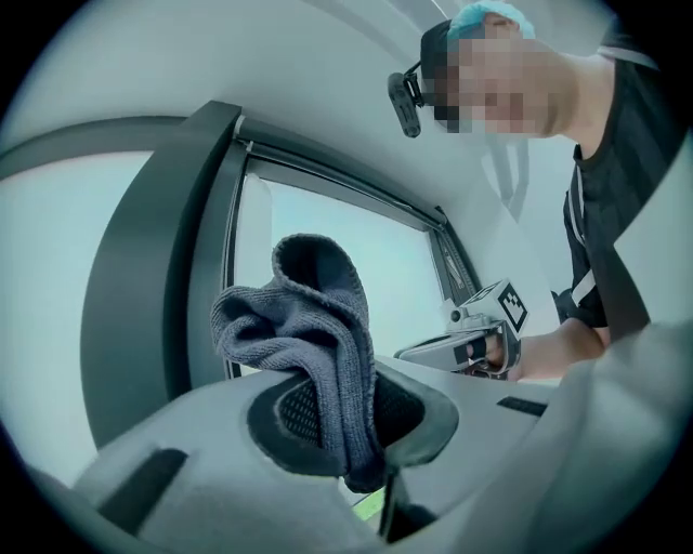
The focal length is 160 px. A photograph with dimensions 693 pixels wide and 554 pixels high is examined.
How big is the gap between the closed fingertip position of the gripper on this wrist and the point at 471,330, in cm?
15.0

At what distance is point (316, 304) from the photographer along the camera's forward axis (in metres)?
0.088

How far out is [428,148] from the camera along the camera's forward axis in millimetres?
407

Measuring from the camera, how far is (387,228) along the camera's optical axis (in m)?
0.555

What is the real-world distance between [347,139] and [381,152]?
0.114 metres

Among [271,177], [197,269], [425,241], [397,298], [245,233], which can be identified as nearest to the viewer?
[197,269]

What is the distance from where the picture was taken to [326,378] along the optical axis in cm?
7.7

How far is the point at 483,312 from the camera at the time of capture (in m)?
0.172

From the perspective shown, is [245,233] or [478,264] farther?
[478,264]

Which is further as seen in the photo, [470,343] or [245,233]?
[245,233]

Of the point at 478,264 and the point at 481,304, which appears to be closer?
the point at 481,304

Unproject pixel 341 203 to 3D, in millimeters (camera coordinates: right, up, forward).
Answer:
(-15, 208, 456)

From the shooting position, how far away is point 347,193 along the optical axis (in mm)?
428

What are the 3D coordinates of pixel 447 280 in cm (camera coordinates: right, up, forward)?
(43.8, -2.5, 64.6)

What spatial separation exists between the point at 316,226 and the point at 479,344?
0.379 meters

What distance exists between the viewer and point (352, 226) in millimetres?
457

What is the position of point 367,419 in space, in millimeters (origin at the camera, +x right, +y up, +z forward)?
(11, -80, 73)

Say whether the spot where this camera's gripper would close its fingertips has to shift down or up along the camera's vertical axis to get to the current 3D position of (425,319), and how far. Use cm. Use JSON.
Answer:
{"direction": "down", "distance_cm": 10.4}

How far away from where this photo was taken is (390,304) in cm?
45.6

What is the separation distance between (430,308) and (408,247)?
0.824ft

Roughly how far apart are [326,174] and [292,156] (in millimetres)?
79

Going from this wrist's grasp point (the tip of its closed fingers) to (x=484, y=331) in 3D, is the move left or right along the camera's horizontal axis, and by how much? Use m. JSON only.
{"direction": "right", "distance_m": 0.150}

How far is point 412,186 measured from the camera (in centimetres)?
55.8

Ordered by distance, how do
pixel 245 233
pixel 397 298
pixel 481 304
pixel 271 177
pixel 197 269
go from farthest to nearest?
pixel 397 298 > pixel 271 177 > pixel 245 233 > pixel 481 304 > pixel 197 269

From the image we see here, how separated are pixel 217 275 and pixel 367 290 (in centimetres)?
34.4

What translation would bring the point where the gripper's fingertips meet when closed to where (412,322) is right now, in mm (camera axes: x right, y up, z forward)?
(198, -99, 378)

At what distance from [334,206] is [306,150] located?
0.175 meters
